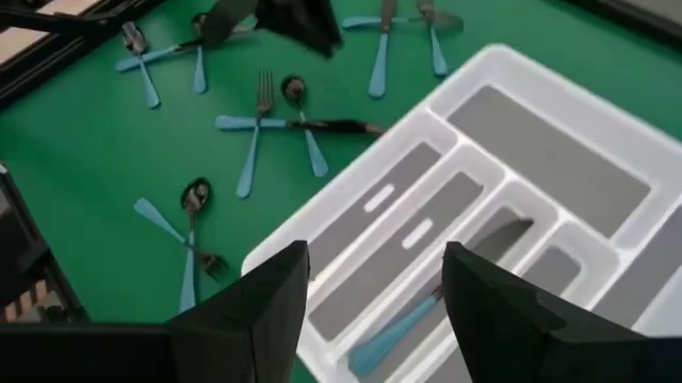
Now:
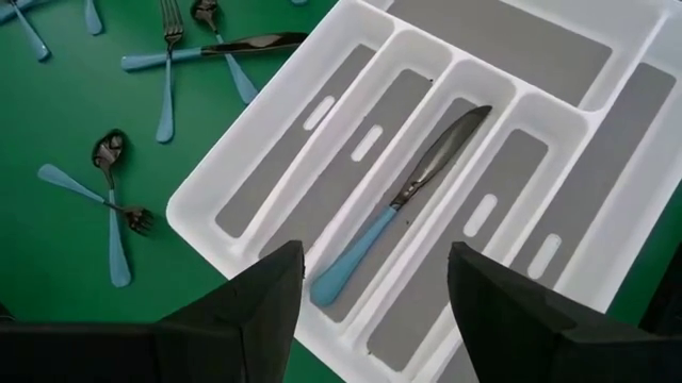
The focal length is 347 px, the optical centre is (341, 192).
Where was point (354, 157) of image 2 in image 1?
[404, 244]
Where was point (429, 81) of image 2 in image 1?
[480, 187]
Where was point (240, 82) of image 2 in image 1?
[314, 156]
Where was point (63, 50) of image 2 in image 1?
[171, 102]
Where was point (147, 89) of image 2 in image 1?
[234, 148]
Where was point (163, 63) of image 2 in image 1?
[252, 128]
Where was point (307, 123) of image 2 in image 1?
[368, 205]
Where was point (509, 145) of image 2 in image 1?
[545, 260]
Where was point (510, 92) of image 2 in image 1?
[553, 216]
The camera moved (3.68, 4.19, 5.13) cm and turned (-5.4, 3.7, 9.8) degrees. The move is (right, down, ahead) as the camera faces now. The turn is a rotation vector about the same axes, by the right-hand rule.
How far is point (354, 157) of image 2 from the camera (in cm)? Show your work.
Match in image 1: (404, 244)
Lens distortion: small
Without the rotation = (404, 244) rotated by (5.4, -3.7, -9.8) degrees = (386, 201)
Disparity in y = 201 − 157 = 44 px
Pixels from centre = 201 − 192 = 9 px
Depth = (focal length × move down − pixels from centre × move ahead) ÷ disparity = (347 × 4.19 − 9 × 5.13) ÷ 44 = (1453.93 − 46.17) ÷ 44 = 1407.76 ÷ 44 = 32.0 cm
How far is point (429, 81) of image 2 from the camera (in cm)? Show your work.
Match in image 1: (480, 187)
Lens distortion: small
Without the rotation = (480, 187) rotated by (5.4, -3.7, -9.8) degrees = (450, 133)
Disparity in y = 133 − 81 = 52 px
Pixels from centre = 133 − 192 = -59 px
Depth = (focal length × move down − pixels from centre × move ahead) ÷ disparity = (347 × 4.19 − (-59) × 5.13) ÷ 52 = (1453.93 − (-302.67)) ÷ 52 = 1756.6 ÷ 52 = 33.8 cm
